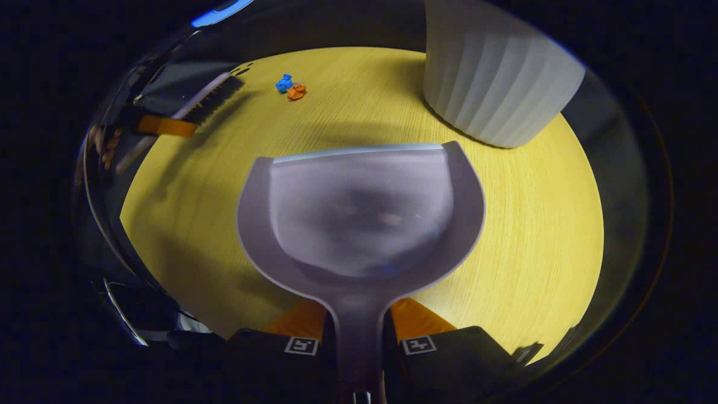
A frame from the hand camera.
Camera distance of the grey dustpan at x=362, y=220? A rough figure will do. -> approx. 0.16 m
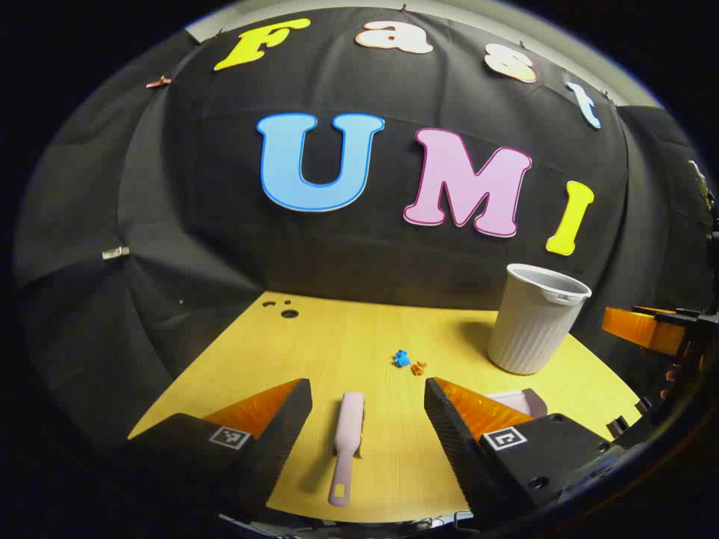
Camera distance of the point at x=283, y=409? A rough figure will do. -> approx. 0.10 m
